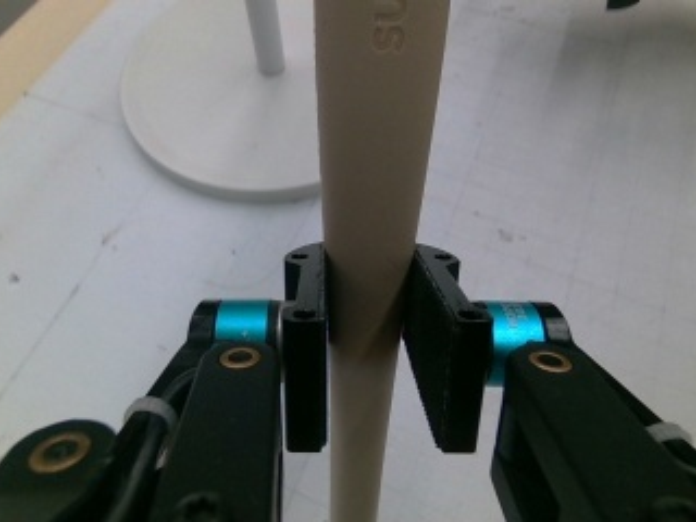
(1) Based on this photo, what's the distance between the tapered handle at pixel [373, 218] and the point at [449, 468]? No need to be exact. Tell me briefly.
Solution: Roughly 18 cm.
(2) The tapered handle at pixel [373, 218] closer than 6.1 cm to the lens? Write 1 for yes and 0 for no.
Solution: 0
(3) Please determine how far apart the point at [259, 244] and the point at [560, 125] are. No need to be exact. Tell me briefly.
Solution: Around 21 cm.
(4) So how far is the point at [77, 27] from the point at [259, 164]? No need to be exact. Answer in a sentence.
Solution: I'd say 21 cm.
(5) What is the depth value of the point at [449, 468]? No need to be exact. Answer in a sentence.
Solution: Its depth is about 22 cm.
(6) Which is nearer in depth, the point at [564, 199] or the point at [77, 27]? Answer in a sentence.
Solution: Pretty sure it's the point at [564, 199].
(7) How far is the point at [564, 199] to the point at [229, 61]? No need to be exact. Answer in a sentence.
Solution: It's about 24 cm.
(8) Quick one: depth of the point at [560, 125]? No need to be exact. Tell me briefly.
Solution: Close to 31 cm.
